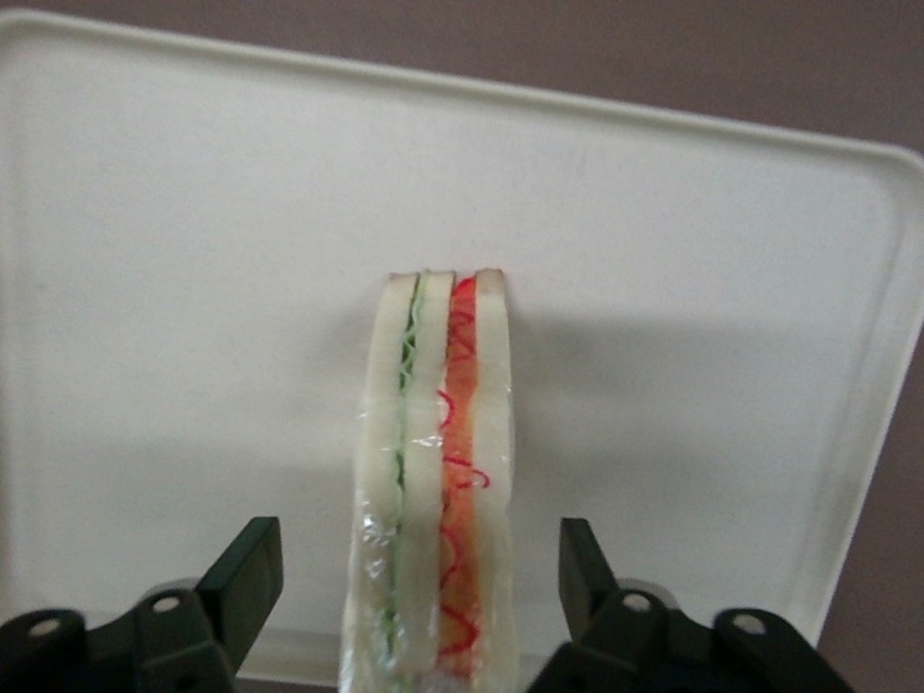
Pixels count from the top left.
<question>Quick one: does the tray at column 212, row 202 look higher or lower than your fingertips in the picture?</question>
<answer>higher</answer>
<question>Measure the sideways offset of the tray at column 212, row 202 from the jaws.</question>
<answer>0.086 m left</answer>
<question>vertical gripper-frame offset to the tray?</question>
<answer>0.101 m up</answer>
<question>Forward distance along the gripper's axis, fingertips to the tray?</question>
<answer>0.071 m</answer>
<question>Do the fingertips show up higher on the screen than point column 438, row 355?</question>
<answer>no</answer>
